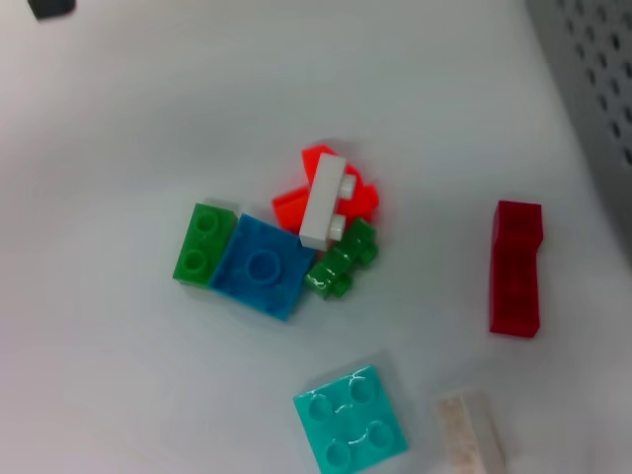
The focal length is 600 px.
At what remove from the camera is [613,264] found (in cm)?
22.2

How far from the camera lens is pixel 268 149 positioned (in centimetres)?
24.6

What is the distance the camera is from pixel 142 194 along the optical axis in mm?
244

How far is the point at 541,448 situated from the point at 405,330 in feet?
0.196

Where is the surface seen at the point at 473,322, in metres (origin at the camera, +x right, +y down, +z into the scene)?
(0.055, 0.030, 0.220)

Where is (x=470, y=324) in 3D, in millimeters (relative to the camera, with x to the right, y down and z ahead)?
(54, 31, 219)

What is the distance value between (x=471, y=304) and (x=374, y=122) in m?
0.083

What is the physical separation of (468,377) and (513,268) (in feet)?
0.139

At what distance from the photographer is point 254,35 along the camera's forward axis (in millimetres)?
262

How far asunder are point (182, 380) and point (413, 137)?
0.130 metres

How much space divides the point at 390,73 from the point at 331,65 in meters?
0.025

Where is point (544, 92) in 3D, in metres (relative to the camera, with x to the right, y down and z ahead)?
(0.089, -0.059, 0.241)

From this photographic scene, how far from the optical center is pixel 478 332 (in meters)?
0.218

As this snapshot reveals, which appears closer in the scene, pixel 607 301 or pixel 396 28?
pixel 607 301

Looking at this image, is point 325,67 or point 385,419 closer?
point 385,419

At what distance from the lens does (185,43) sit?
0.863 feet

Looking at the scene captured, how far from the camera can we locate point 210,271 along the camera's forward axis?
222mm

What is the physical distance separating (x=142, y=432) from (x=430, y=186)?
14.1 cm

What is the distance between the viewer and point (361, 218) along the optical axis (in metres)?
0.223

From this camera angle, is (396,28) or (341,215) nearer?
(341,215)

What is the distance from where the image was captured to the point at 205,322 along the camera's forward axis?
0.742ft
